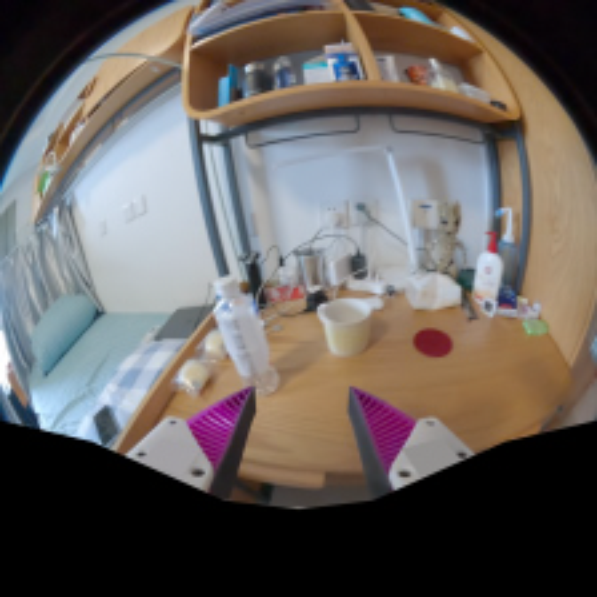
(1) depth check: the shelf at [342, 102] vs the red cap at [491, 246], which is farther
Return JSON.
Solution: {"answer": "red cap"}
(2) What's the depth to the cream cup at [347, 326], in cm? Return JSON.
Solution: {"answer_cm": 43}
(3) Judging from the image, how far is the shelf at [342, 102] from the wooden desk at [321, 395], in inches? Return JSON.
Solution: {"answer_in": 24}
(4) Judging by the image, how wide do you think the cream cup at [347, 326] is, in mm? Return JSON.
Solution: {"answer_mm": 98}
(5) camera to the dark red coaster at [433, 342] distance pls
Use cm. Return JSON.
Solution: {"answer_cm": 44}
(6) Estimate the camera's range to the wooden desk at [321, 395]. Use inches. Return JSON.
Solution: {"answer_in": 15}
